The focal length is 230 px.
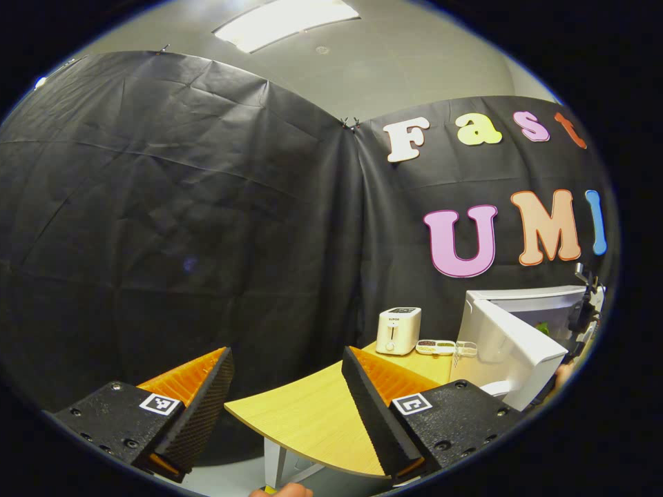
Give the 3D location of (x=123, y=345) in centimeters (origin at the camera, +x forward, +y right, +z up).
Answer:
(28.3, -45.5, -26.0)

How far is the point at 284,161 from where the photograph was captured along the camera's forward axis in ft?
2.401

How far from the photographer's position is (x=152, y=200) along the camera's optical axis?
387mm

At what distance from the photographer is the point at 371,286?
0.965 metres

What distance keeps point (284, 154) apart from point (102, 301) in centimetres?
78.1

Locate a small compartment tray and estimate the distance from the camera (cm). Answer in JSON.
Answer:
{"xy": [436, 346], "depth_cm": 62.1}

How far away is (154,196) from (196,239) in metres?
0.171

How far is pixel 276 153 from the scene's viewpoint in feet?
2.316

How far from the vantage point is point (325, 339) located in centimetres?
77.8

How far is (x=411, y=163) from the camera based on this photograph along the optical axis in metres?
0.963

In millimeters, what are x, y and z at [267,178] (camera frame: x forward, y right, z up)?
(660, -199, 261)

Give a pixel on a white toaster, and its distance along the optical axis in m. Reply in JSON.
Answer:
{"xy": [397, 330], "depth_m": 0.638}

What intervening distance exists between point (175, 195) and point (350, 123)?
128.7 centimetres

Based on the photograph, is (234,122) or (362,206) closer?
(234,122)

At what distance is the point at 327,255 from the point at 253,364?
51.1 centimetres

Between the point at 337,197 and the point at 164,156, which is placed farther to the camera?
the point at 337,197

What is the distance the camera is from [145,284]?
0.358 meters

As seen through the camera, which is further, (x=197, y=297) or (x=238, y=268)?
(x=238, y=268)

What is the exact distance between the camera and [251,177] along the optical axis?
61.4cm
